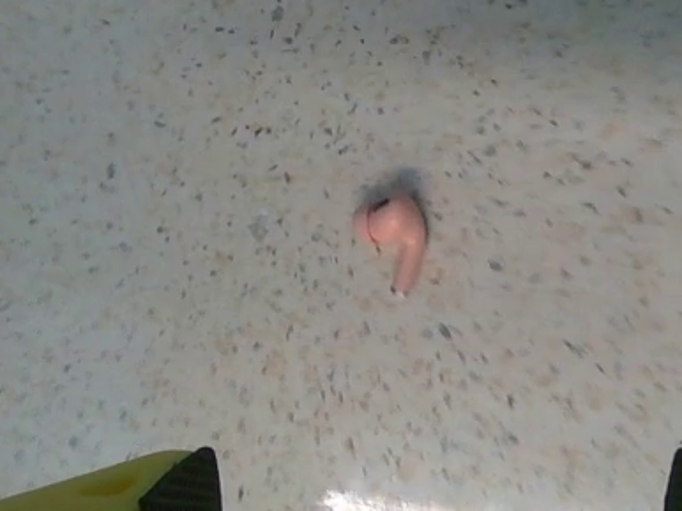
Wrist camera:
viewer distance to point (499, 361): 21.1 centimetres
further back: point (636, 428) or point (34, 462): point (34, 462)
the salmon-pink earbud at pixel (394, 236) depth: 21.0 centimetres
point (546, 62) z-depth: 19.7 centimetres
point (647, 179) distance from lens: 18.9 centimetres
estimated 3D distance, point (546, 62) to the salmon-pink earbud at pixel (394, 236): 6.9 centimetres
